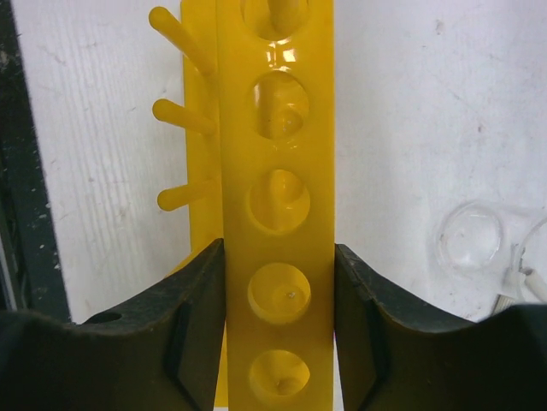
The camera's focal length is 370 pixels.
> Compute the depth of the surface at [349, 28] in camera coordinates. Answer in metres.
approx. 0.222 metres
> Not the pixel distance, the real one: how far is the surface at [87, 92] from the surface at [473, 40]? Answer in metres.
approx. 0.238 metres
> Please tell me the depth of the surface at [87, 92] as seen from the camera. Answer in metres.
approx. 0.206 metres
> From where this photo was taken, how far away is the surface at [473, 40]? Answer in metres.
approx. 0.234 metres
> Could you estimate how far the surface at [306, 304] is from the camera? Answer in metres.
approx. 0.128 metres
